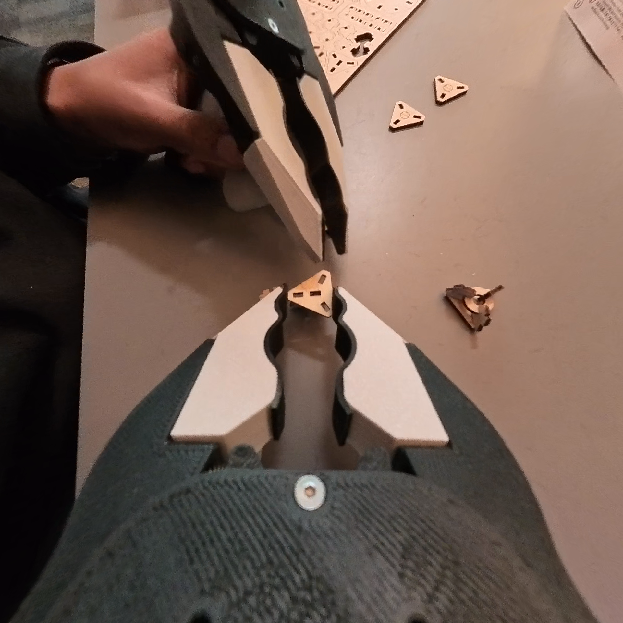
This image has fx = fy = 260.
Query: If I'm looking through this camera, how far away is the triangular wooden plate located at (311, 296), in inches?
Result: About 6.1in
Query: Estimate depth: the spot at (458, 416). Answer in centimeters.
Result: About 6.8cm
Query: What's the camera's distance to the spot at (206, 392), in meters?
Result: About 0.074m
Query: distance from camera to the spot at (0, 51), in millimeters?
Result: About 166mm
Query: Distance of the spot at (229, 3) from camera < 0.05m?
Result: No
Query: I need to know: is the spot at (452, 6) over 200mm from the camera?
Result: Yes
